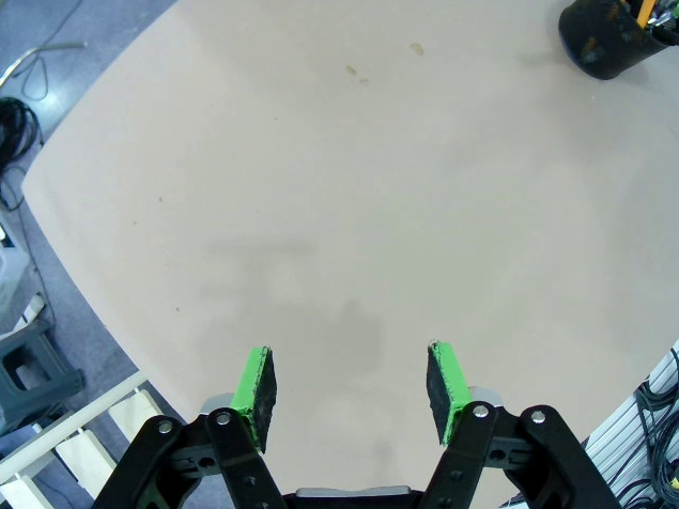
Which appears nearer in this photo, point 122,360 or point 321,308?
point 321,308

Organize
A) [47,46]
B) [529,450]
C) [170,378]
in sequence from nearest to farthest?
[529,450]
[170,378]
[47,46]

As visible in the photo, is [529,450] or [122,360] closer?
[529,450]

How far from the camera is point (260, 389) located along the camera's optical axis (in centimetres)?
12.3

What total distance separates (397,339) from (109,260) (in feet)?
0.854

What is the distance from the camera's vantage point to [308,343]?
309 millimetres

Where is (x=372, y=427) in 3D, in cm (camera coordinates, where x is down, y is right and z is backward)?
(15.1, 2.9, -31.6)

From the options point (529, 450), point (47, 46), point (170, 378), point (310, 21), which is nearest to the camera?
point (529, 450)

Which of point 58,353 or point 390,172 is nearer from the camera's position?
point 390,172

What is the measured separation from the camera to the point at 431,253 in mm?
299

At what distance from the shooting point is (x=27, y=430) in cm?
118.1

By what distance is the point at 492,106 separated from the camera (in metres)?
0.285

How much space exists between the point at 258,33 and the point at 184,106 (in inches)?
3.41

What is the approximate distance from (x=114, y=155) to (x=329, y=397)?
283mm

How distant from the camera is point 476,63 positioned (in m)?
0.282

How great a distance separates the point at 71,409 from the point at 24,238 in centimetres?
68.5

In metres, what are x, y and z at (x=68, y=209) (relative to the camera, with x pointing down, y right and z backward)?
(-0.043, -0.254, -0.301)

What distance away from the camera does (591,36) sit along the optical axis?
23.6 centimetres

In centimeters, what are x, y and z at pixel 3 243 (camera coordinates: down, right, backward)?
(-4.6, -125.1, -105.6)

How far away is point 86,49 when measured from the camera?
1.077 m

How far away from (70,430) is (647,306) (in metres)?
1.214

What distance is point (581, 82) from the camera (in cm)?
28.0

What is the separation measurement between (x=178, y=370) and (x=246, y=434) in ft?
0.852
